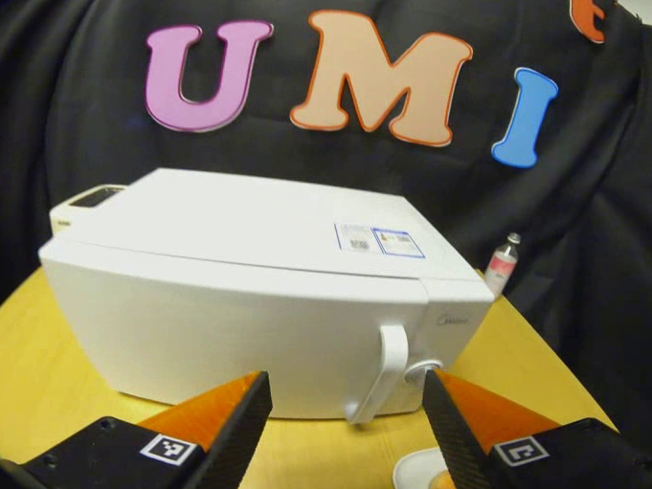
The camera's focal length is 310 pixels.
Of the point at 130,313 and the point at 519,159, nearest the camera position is the point at 130,313.
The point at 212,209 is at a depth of 0.294 meters.
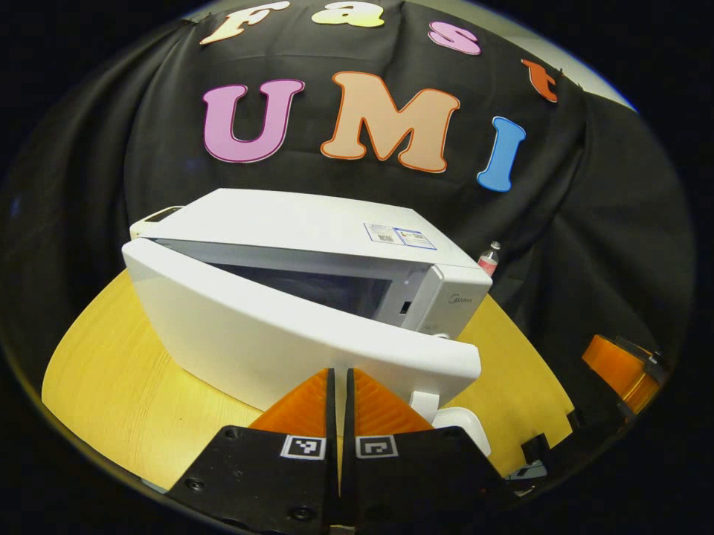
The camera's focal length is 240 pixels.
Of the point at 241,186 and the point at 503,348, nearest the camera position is the point at 503,348.
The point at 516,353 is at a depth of 0.428 meters.
